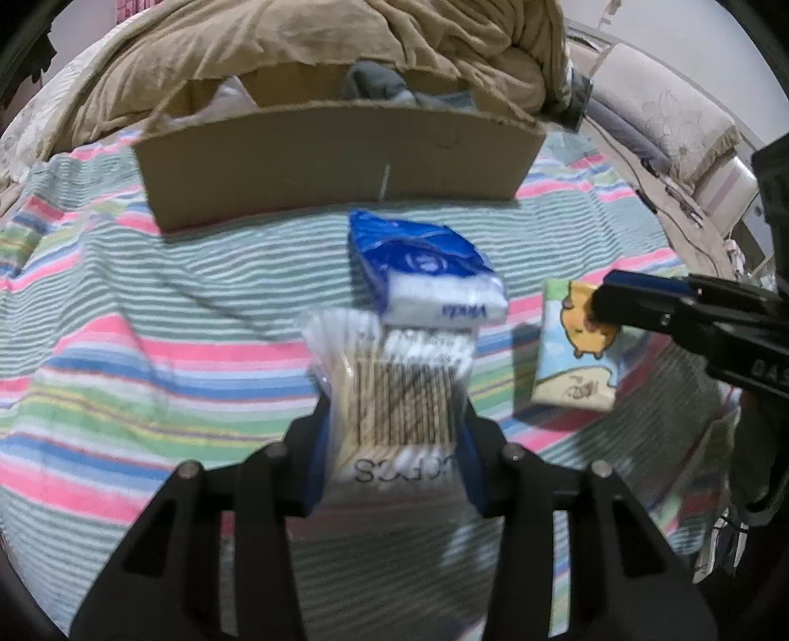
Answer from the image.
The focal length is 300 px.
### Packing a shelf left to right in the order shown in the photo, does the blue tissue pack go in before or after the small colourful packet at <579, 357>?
before

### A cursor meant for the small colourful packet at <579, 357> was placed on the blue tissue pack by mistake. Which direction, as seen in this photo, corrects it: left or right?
right

